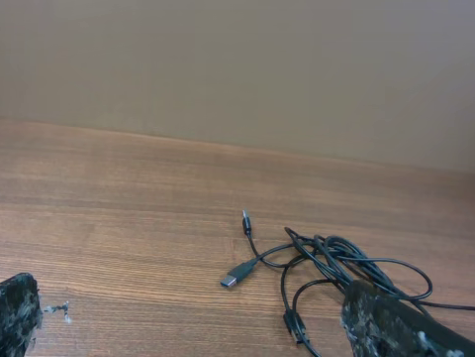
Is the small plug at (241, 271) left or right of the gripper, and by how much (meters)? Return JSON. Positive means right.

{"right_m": 0.048}

